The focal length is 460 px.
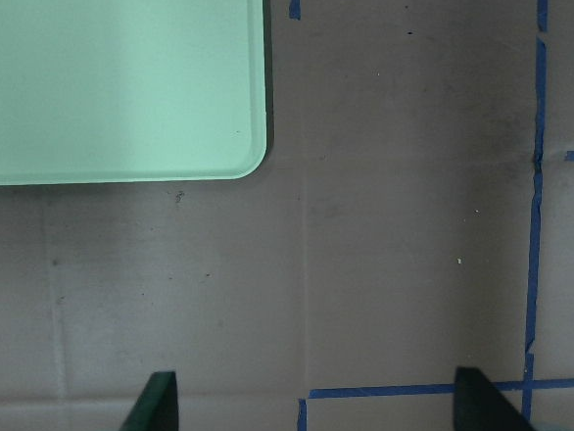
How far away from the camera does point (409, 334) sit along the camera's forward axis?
468 mm

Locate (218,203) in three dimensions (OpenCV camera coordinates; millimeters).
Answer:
(-67, -12, 445)

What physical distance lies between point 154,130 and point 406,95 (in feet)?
0.80

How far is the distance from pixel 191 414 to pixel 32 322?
0.18 metres

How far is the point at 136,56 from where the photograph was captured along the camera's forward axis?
0.42 metres

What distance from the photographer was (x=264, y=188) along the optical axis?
445mm

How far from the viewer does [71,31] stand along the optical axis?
1.372 feet

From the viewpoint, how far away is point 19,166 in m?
0.43

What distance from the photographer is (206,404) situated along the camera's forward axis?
46.6 cm

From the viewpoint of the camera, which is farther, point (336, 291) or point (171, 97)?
point (336, 291)

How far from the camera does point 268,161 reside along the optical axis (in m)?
0.44

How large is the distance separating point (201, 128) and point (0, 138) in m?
0.19

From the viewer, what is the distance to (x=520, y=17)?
1.440 ft

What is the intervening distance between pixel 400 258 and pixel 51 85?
1.227ft

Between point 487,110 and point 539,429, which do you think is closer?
point 487,110

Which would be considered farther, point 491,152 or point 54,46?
point 491,152

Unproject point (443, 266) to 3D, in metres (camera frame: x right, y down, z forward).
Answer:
(0.157, 0.052, 0.462)

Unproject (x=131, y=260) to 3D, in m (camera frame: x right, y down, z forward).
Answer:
(-0.153, 0.044, 0.447)

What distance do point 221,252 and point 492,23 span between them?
34.1 centimetres

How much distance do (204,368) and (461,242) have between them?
0.29 meters

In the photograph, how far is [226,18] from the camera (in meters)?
0.42
